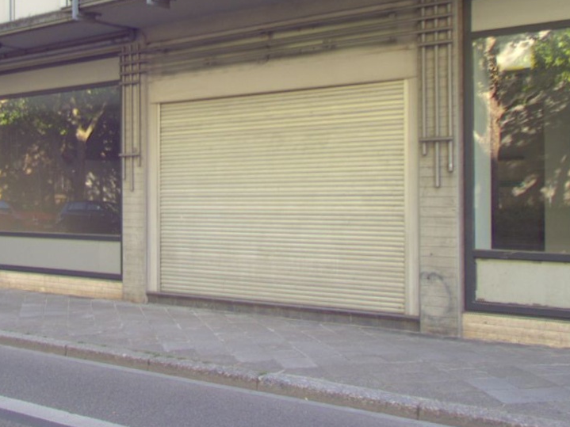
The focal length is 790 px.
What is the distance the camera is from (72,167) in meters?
20.1

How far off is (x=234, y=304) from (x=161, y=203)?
1652 millimetres

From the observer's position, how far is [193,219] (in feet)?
32.8

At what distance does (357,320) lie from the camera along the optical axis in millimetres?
8959

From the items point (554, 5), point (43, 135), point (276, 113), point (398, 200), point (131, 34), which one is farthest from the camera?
point (43, 135)

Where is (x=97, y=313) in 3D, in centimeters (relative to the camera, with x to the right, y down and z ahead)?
(-230, 121, 956)

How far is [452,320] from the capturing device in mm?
8412

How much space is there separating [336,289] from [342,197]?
0.98m

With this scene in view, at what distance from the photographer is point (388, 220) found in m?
8.81

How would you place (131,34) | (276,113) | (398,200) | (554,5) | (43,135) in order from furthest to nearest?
(43,135) > (131,34) > (276,113) > (398,200) > (554,5)

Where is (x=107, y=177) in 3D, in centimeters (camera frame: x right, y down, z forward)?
(-485, -94, 2136)

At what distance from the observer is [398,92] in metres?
8.74

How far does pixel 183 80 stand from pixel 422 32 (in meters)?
3.07

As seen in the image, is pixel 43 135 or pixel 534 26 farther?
pixel 43 135

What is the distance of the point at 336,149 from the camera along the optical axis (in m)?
9.07

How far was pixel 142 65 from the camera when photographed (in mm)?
10245

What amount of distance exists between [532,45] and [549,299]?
2.41m

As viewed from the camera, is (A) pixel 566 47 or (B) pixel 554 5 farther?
(A) pixel 566 47

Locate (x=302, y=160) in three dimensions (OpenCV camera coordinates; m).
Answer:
(0.17, -0.59, 9.33)

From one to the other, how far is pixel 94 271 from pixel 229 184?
253 centimetres

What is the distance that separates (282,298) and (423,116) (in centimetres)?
256

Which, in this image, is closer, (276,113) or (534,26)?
(534,26)

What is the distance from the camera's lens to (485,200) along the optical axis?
867cm
